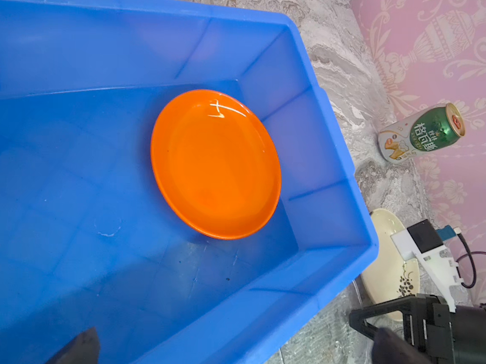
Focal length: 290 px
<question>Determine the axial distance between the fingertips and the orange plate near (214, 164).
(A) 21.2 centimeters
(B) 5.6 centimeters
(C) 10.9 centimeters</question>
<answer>A</answer>
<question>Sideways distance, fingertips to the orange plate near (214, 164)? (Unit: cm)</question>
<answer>left by 1.8 centimeters</answer>
